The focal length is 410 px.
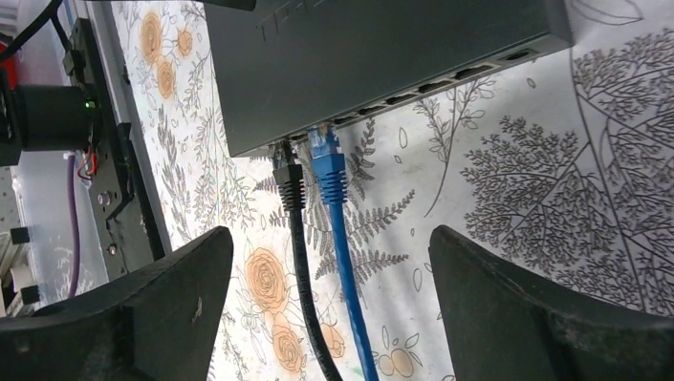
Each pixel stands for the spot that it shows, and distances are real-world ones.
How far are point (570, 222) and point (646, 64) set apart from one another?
1.99 inches

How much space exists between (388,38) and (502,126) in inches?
1.97

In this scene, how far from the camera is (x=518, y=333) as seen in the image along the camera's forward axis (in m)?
0.08

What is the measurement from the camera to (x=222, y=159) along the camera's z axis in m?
0.27

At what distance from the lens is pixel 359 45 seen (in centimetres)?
15.1

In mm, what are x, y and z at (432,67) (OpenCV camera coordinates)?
(31, -40, 132)

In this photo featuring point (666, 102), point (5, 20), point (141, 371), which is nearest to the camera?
point (141, 371)

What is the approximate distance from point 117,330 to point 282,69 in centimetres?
13.5

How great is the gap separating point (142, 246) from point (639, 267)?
363 millimetres

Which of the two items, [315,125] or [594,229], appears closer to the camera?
[594,229]

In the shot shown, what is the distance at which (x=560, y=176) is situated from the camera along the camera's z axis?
0.13 meters

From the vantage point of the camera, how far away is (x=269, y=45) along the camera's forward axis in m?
0.18

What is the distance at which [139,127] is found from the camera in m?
0.37

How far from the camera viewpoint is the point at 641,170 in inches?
4.67

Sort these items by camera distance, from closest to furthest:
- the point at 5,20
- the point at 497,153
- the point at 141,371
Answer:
1. the point at 141,371
2. the point at 497,153
3. the point at 5,20

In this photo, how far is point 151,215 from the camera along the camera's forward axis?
14.50 inches

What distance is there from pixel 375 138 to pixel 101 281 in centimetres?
41.0

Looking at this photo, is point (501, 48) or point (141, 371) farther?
point (501, 48)

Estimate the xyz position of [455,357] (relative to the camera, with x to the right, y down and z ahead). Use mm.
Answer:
(34, 49, 121)

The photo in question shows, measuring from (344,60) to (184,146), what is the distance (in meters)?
0.19

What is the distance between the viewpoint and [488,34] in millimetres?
119

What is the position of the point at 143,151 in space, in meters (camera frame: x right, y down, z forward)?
(-0.175, -0.036, 0.371)

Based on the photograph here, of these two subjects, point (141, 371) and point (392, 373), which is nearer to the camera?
point (141, 371)
